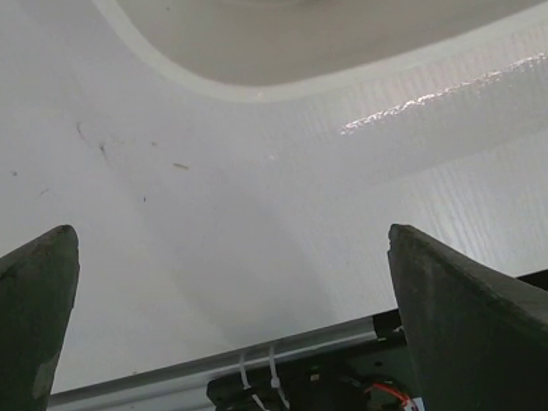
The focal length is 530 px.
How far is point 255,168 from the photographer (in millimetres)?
327

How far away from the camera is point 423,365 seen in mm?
128

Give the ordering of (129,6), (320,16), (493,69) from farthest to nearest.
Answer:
(493,69) → (320,16) → (129,6)

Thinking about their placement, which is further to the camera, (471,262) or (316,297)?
(316,297)

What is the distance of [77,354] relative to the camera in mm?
451

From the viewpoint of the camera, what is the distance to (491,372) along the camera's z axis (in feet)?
0.311

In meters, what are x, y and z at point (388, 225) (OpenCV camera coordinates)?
(0.074, 0.013, 0.352)

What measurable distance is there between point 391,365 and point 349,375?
3.4cm

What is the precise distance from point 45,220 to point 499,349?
332 mm

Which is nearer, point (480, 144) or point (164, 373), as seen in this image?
point (480, 144)

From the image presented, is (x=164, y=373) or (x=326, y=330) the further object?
(x=164, y=373)

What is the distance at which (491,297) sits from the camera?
9.5 cm

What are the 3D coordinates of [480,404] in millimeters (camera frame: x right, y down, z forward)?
(37, 36, 99)

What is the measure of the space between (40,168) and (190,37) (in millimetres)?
171

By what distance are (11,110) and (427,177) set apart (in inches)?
10.08

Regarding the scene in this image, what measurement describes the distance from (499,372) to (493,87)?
0.762 feet

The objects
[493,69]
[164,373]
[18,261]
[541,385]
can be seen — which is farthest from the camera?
[164,373]

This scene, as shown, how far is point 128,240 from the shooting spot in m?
0.368

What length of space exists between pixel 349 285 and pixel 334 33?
0.695ft

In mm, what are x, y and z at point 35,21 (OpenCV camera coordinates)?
(-129, -100, 271)

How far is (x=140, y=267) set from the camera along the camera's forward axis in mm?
384

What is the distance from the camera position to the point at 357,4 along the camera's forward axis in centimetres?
23.6

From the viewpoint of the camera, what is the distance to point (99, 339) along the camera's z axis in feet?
1.433
